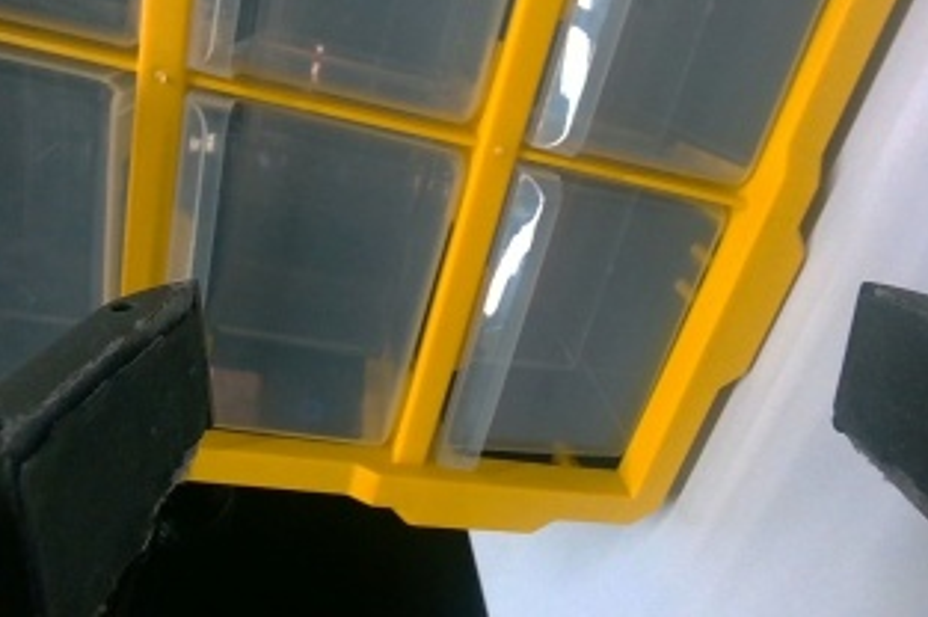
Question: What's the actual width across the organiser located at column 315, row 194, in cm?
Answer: I'd put it at 7.9 cm.

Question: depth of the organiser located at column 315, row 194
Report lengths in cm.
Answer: The depth is 19.6 cm.

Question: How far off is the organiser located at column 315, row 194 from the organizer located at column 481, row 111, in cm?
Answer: They're about 5.6 cm apart.

